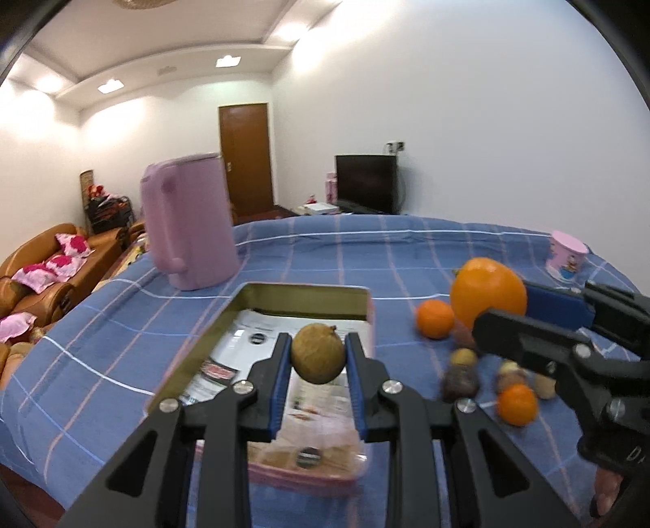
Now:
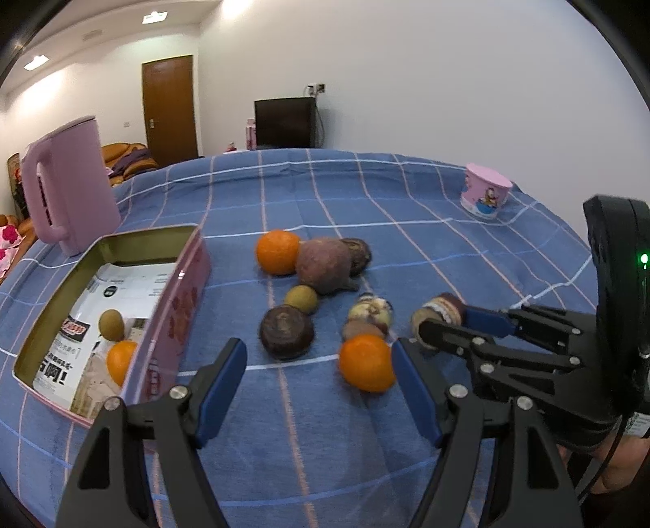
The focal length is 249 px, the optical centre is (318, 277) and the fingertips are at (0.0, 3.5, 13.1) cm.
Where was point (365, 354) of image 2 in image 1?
[520, 398]
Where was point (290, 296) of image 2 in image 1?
[456, 357]
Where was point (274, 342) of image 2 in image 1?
[459, 394]
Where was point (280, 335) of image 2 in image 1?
[463, 387]
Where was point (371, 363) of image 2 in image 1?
[525, 404]
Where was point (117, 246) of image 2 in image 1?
[260, 294]
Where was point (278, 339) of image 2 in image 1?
[462, 391]
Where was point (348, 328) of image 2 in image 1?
[502, 381]
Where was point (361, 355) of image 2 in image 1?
[518, 399]
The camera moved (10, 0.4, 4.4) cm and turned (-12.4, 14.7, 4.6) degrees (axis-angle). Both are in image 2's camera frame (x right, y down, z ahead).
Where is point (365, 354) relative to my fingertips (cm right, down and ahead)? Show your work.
Same point in image 1: (520, 398)
Lens distortion: too large to triangulate
Depth by eye ≈ 14.0 cm
Right of the camera ≈ 2.8 cm
Down from the camera ≈ 4.6 cm
From the fingertips = (right, down, depth) - fingertips = (2.8, 4.6, 14.0) - (0.0, 3.5, 13.1) = (2.8, 1.1, 0.9) cm
Is that point where the fingertips would close? maybe
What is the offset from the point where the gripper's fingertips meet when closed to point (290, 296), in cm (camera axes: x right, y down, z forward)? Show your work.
Same point in image 1: (456, 357)
Lens distortion: too large to triangulate
Depth by eye ≈ 19.0 cm
Right of the camera = (x - centre x) * depth / focal length = (290 - 318) * 19.0 / 249 = -2.1 cm
Down from the camera = (y - centre y) * depth / focal length = (296 - 277) * 19.0 / 249 = 1.4 cm
From the fingertips = (right, down, depth) - fingertips = (-2.1, 1.4, 19.0) - (0.0, 3.5, 13.1) = (-2.1, -2.1, 5.9) cm
Is that point where the fingertips would close? no
